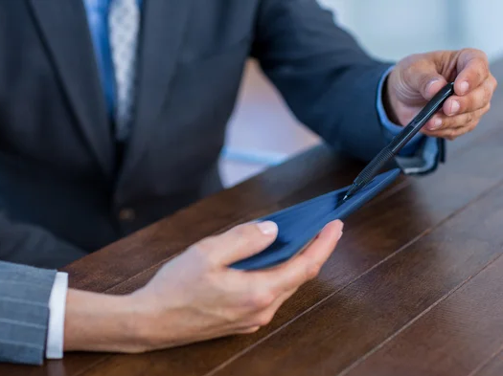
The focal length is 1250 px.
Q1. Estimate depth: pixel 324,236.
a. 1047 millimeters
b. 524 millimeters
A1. a

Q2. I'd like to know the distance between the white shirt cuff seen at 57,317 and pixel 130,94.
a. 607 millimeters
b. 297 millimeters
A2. a

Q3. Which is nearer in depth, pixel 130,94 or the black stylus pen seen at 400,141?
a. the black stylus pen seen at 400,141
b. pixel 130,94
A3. a

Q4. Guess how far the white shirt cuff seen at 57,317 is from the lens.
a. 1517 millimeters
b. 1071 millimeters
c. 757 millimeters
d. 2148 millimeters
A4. b

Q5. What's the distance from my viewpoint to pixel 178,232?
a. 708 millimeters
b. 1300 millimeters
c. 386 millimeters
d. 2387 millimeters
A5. b

